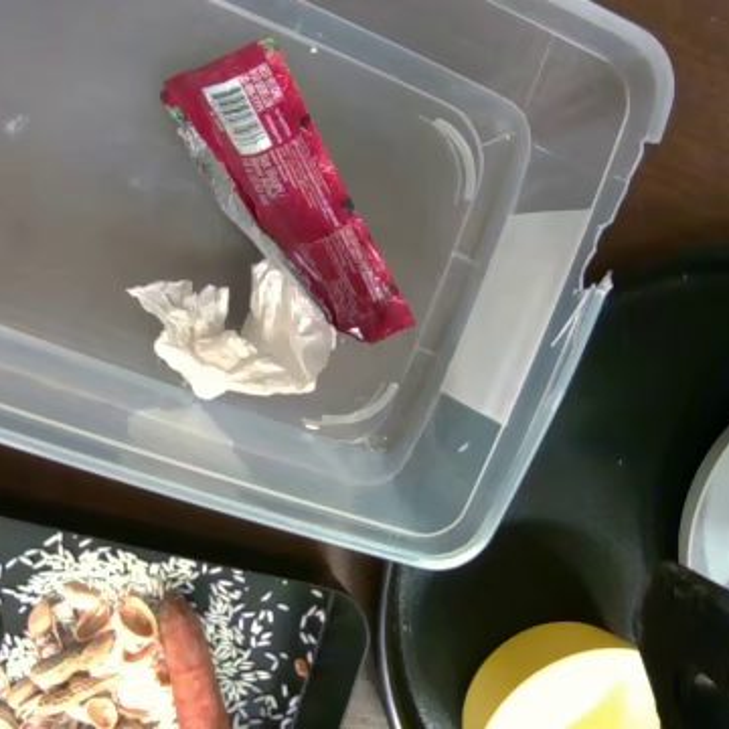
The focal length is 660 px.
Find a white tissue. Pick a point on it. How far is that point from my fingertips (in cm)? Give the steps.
Where the fingertips would meet: at (316, 599), depth ~ 9.5 cm
White tissue: at (266, 361), depth ~ 27.3 cm
Ahead = object depth - fingertip depth = 27.3 - 9.5 = 17.8 cm
Right of the fingertips ~ -2.3 cm
Down from the fingertips ~ -3.6 cm
Distance = sqrt(ahead**2 + right**2 + down**2) = sqrt(17.8**2 + (-2.3)**2 + (-3.6)**2) = 18.3 cm
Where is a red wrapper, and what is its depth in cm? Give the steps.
Position in the image: (233, 100)
Edges: (214, 61), (352, 334)
Apparent size = sqrt((352 - 214)**2 + (334 - 61)**2) = 306 px
Real size ~ 12.7 cm
Distance from the camera = focal length * real size / apparent size = 660 * 12.7 / 306 = 27.4 cm
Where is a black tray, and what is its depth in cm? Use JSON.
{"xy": [719, 327], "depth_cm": 33.4}
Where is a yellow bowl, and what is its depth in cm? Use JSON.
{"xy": [561, 677], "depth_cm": 30.2}
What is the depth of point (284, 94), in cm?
27.2
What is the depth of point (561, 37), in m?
0.206
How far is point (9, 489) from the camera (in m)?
0.301
